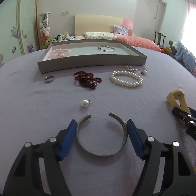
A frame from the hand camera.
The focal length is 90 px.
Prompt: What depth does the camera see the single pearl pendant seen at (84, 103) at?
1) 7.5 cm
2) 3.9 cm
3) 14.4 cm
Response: 3

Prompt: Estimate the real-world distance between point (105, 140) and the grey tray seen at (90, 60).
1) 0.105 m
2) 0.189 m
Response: 2

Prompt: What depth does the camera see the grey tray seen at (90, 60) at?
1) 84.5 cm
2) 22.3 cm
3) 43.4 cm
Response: 2

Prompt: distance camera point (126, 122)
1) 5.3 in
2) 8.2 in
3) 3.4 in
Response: 1

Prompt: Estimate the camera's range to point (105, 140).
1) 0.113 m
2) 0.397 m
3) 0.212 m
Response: 1

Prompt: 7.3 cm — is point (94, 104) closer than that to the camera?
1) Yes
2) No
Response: 2

